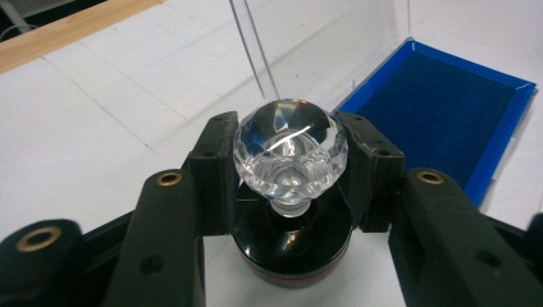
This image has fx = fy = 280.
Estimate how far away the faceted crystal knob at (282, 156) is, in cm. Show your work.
Physical size ≈ 3.4 cm
Edges: (251, 188), (327, 112)
Apparent size = √((327 − 251)² + (188 − 112)²) = 107 px
Depth = focal length × physical size ÷ apparent size = 280 × 3.4 ÷ 107 = 8.9 cm
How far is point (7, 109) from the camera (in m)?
0.193
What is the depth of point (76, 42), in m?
0.244
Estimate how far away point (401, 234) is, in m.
0.075
